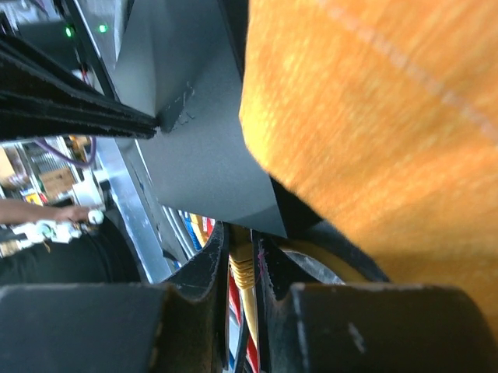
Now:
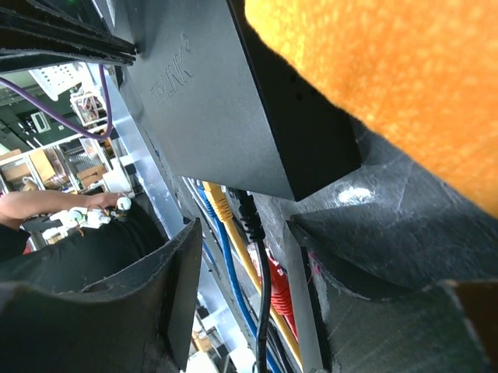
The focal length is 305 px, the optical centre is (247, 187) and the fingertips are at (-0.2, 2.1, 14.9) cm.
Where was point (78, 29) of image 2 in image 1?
[108, 112]
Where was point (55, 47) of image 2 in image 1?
[85, 129]
